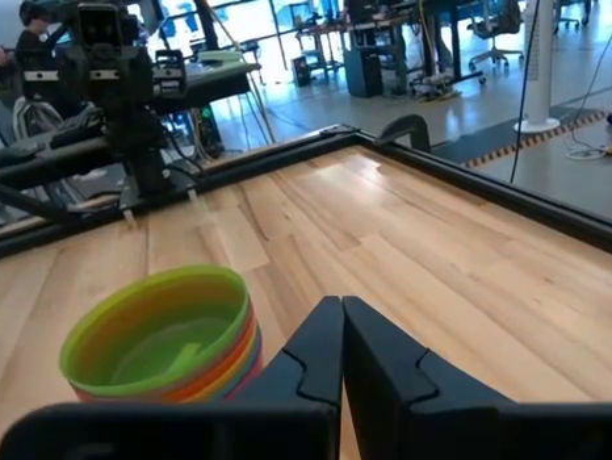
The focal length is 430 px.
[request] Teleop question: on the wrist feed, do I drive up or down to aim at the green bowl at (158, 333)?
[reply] down
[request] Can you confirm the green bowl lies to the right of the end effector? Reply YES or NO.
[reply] NO
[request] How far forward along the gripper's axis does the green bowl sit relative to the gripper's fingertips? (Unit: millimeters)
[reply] 176 mm
